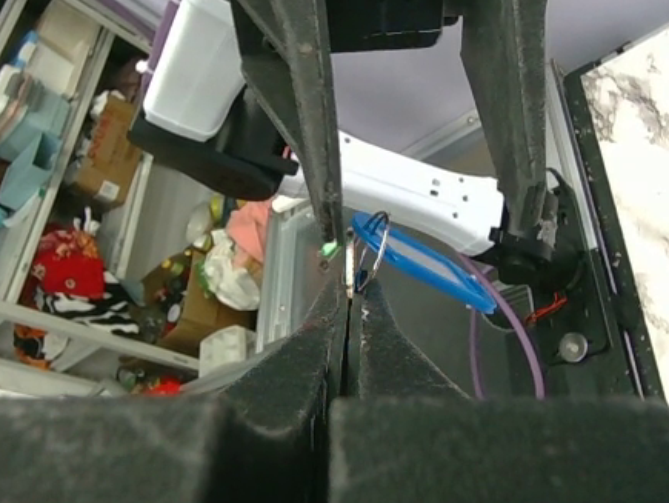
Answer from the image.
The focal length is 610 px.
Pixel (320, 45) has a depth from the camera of 0.123 m.
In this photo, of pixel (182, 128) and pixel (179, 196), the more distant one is pixel (179, 196).
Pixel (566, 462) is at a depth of 0.032 m.
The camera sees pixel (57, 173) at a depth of 2.120 m.
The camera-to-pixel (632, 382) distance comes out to 0.547 m.
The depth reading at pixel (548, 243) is 0.546 m.
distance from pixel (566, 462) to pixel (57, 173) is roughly 2.315 m
